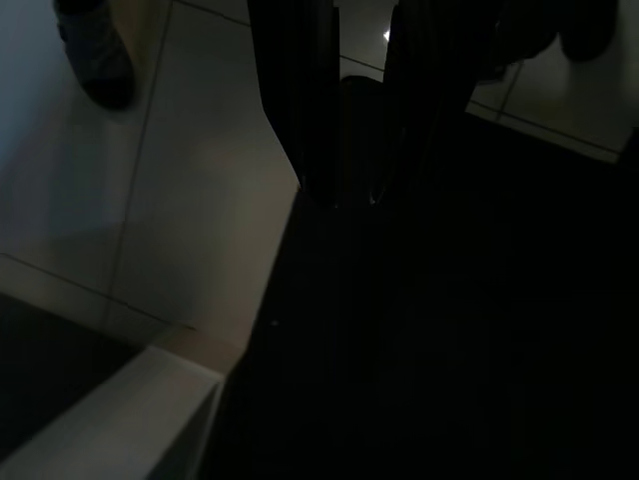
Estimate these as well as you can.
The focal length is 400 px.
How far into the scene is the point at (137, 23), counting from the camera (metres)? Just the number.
0.600

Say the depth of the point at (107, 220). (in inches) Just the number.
27.1

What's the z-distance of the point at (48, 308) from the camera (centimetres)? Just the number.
76.4

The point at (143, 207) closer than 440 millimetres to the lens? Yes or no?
No

